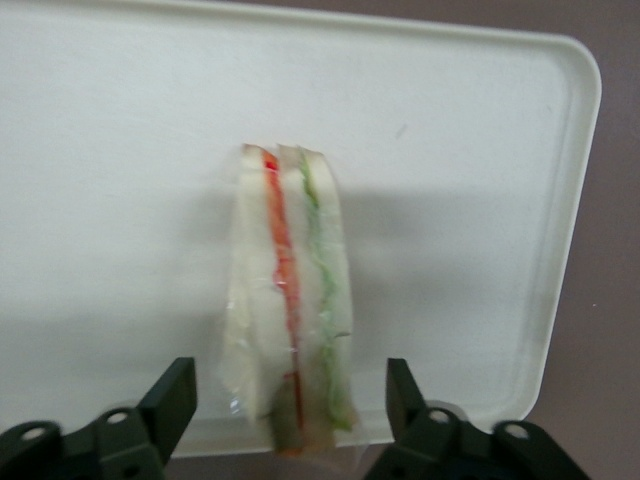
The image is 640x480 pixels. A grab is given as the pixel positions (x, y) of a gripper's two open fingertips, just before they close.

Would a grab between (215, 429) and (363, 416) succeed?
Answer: No

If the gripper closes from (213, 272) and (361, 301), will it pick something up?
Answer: Yes

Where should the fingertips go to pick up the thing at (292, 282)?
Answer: [[203, 296], [362, 285]]

